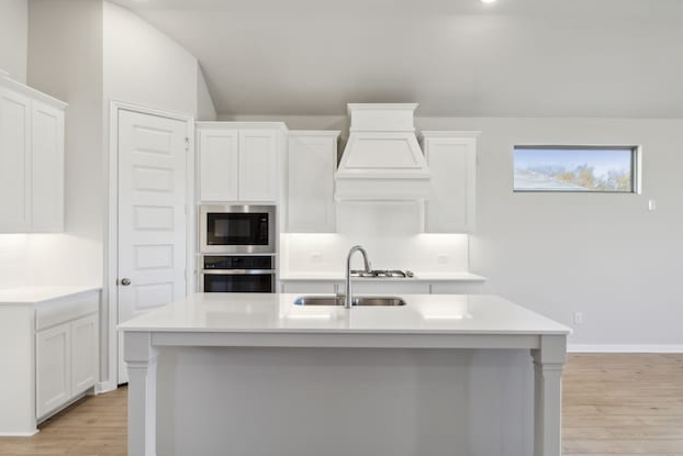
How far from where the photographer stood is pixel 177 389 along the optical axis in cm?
229

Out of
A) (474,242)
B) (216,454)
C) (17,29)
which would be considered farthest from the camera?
(474,242)

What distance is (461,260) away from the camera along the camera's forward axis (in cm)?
486

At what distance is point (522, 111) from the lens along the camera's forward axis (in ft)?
15.8

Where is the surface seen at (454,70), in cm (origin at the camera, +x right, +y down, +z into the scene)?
(109, -153, 433)

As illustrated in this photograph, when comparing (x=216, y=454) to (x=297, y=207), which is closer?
(x=216, y=454)

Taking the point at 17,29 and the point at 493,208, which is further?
the point at 493,208

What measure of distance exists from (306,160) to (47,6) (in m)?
2.47

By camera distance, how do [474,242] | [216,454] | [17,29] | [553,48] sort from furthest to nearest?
[474,242] → [553,48] → [17,29] → [216,454]

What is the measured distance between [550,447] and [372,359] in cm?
91

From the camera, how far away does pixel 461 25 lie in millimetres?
3879

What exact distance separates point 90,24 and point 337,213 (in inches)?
108

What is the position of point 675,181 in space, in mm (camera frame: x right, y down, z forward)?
(3671, -506, 4892)

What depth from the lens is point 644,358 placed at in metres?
4.61

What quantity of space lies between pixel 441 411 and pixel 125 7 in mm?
3855

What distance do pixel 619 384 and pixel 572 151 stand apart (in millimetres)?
2506

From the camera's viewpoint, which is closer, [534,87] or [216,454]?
[216,454]

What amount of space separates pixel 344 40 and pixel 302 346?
9.74 feet

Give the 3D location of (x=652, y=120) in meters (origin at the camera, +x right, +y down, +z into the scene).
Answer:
(3.42, -1.18, 4.89)

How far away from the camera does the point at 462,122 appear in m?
4.90

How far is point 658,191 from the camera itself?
4.90 m

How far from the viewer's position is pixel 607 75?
4.39 meters

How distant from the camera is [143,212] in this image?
3.76 m
